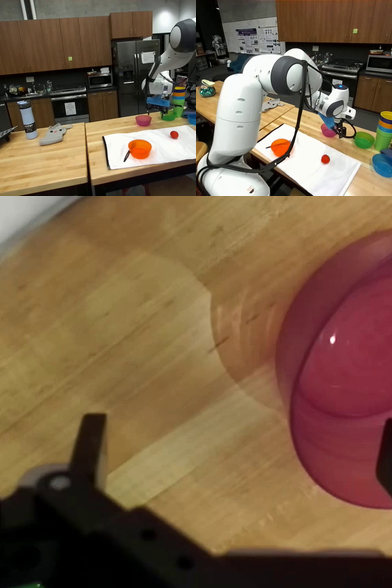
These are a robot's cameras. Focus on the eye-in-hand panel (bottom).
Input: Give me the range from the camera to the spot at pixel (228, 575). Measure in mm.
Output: 79 mm.
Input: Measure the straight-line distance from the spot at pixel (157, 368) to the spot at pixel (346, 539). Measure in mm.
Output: 170 mm.
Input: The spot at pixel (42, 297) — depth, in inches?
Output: 7.7 in.
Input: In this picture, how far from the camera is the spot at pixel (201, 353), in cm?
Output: 22.7 cm.
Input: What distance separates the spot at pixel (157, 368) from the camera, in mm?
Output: 225 mm.
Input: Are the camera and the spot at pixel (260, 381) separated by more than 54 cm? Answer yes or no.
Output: No.
